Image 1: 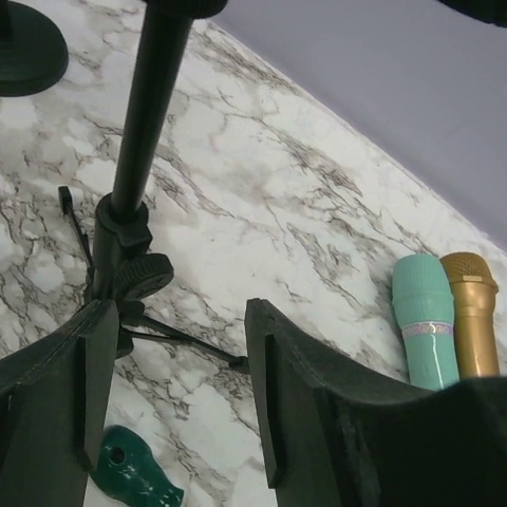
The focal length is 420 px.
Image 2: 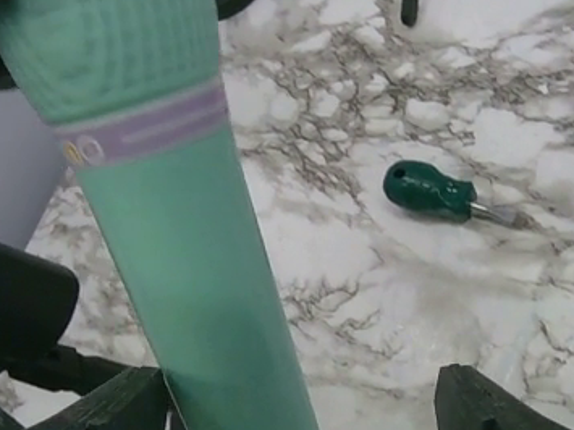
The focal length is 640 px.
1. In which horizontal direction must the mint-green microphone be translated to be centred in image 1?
left
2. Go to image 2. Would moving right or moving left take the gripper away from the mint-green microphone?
right
